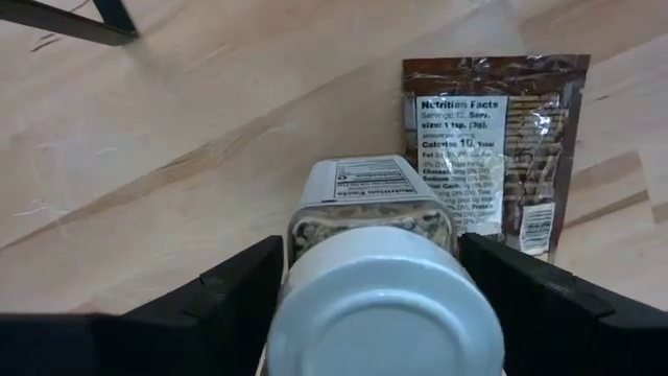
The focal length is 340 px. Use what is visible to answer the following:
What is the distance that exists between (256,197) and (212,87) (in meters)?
0.054

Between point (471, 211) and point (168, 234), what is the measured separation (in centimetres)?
14.8

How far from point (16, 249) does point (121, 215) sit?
64 mm

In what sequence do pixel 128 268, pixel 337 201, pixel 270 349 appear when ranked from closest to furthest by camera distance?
pixel 270 349 → pixel 337 201 → pixel 128 268

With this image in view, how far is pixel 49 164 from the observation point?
0.538 feet

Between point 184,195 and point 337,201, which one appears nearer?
point 337,201

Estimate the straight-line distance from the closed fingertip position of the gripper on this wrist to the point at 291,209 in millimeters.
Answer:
66

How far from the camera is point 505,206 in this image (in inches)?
5.94

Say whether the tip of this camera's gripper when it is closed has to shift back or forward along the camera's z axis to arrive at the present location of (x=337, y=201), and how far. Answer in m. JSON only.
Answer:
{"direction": "back", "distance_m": 0.019}

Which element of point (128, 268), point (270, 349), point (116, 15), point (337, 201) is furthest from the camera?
point (128, 268)

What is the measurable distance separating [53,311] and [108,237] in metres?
0.062

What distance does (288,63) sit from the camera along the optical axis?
14.7 centimetres

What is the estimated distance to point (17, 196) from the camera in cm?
16.9

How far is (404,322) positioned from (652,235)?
180 millimetres

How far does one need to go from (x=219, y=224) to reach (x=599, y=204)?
186 millimetres

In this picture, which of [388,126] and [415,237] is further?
[388,126]

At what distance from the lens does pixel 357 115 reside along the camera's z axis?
15.3 cm

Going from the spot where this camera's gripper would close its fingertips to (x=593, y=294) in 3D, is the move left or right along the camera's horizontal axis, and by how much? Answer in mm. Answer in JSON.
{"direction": "right", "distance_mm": 40}

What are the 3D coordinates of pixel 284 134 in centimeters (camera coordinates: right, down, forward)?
(-2.4, -2.6, 15.6)

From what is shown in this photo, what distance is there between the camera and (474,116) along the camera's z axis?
0.145 meters

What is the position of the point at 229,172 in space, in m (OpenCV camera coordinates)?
(-0.051, -0.009, 0.162)

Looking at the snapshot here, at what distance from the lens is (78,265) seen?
18.0 cm

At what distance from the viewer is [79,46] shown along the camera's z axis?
0.148m

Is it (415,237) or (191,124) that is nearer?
(415,237)

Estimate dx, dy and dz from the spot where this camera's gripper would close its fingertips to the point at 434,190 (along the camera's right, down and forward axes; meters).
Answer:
(0.033, -0.019, 0.039)

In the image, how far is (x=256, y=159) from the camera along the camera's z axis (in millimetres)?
160

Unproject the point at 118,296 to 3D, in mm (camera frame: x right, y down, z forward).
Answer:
(-120, 58, 184)
